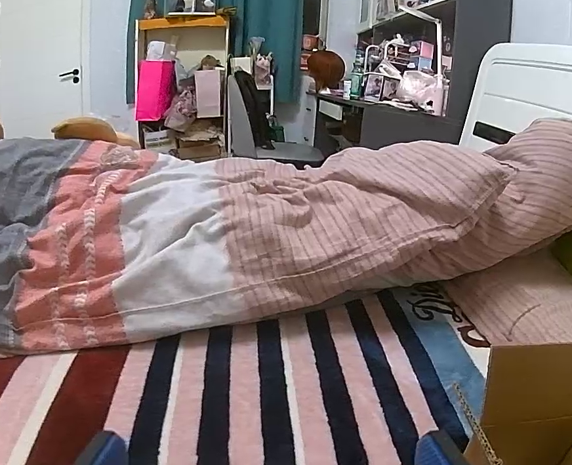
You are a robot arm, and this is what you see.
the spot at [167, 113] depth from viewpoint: 2.528 metres
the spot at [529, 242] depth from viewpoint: 0.568 metres
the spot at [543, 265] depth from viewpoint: 0.640 metres
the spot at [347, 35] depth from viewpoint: 2.770 metres
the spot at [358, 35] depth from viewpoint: 2.739 metres
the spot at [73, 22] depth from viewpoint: 2.488 metres
